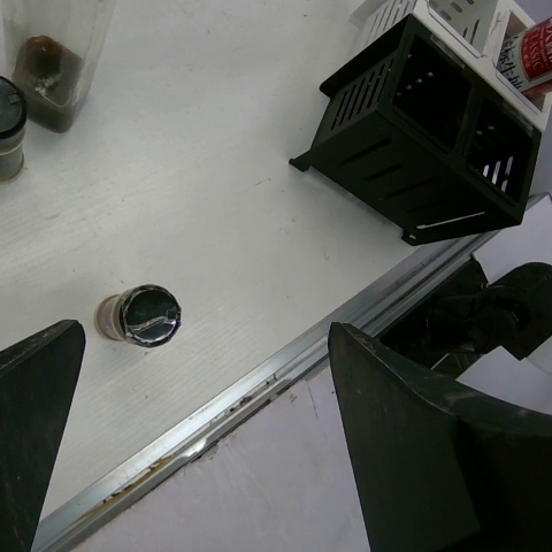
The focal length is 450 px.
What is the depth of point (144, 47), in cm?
41.9
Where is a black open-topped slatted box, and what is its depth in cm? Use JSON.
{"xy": [416, 135], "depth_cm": 37.2}
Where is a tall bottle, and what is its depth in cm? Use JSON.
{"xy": [53, 37], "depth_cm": 25.6}
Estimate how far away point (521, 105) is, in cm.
43.3
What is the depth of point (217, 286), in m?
0.428
